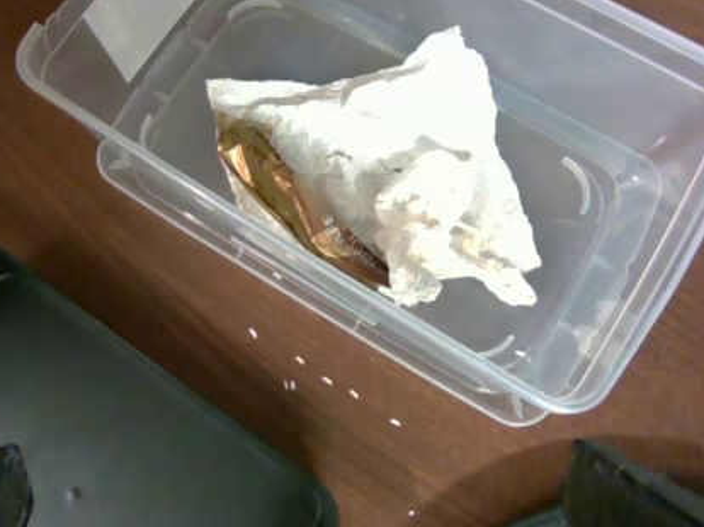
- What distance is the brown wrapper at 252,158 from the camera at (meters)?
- around 0.339m
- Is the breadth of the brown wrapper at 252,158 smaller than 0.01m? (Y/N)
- N
